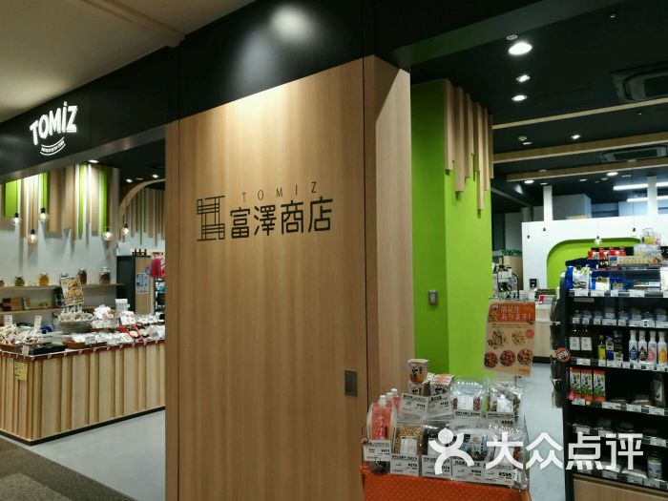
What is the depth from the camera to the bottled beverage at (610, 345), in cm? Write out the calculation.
Edge pixels: (609, 334), (610, 360)
True span parallel to the image plane ≈ 15.3 cm
Apparent span = √((610 - 609)² + (360 - 334)²) = 26 px
Focal length ≈ 520 px
Depth = focal length × true span / apparent span = 520 × 15.3 / 26 = 306.0 cm
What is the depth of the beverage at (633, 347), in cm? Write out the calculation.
Edge pixels: (632, 329), (633, 361)
True span parallel to the image plane ≈ 18.2 cm
Apparent span = √((633 - 632)² + (361 - 329)²) = 32 px
Depth = focal length × true span / apparent span = 520 × 18.2 / 32 = 295.8 cm
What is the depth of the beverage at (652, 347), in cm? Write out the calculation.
Edge pixels: (653, 331), (651, 363)
True span parallel to the image plane ≈ 18.7 cm
Apparent span = √((653 - 651)² + (363 - 331)²) = 32 px
Depth = focal length × true span / apparent span = 520 × 18.7 / 32 = 303.9 cm
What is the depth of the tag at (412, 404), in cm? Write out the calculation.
Edge pixels: (399, 402), (428, 407)
True span parallel to the image plane ≈ 11.3 cm
Apparent span = √((428 - 399)² + (407 - 402)²) = 29 px
Depth = focal length × true span / apparent span = 520 × 11.3 / 29 = 202.6 cm
